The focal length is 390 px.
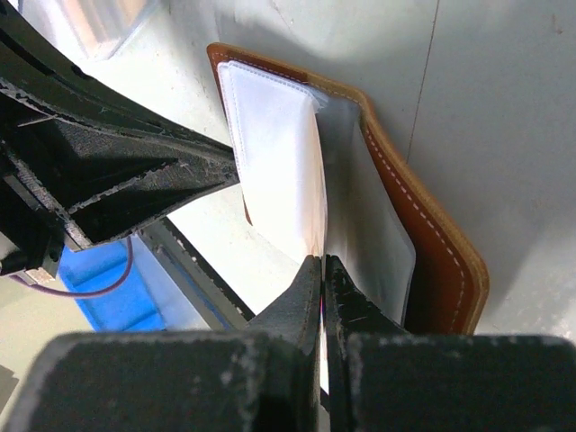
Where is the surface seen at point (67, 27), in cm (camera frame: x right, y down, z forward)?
(-15.2, -13.1, 28.3)

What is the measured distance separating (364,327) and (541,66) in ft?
0.22

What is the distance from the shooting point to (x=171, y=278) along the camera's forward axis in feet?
1.69

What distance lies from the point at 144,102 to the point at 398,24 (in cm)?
23.9

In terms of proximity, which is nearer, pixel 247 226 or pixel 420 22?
pixel 420 22

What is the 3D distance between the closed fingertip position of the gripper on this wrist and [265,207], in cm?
5.6

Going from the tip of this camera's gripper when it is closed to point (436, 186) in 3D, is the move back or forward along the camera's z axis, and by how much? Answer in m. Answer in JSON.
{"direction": "back", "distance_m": 0.034}

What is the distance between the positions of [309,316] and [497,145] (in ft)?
0.21

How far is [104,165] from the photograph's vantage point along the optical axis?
175 millimetres

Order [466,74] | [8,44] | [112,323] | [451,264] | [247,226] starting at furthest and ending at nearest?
[112,323]
[247,226]
[8,44]
[451,264]
[466,74]

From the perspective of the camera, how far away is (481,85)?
9.0 cm

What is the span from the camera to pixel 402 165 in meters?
0.12

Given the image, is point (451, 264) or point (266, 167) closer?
point (451, 264)

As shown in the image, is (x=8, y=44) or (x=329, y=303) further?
(x=8, y=44)

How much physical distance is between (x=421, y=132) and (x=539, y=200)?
0.121ft

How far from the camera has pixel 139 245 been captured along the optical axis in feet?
2.02

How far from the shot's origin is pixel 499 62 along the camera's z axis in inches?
3.31

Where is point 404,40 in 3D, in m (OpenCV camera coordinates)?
(0.031, -0.047, 0.101)

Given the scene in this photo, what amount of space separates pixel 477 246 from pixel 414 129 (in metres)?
0.04

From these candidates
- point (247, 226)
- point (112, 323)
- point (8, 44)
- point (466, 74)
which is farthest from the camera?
point (112, 323)

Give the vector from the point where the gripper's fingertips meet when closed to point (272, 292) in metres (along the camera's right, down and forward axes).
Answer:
(-0.024, 0.035, 0.120)

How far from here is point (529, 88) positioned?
3.20 inches

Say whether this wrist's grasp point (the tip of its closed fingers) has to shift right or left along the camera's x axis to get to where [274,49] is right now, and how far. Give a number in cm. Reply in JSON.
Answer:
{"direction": "left", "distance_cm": 1.9}

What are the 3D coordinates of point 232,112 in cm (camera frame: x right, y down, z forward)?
(-2.4, -4.6, 17.3)

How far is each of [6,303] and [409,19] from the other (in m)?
1.62

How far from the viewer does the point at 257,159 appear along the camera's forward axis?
178 mm

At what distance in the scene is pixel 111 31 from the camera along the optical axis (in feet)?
0.86
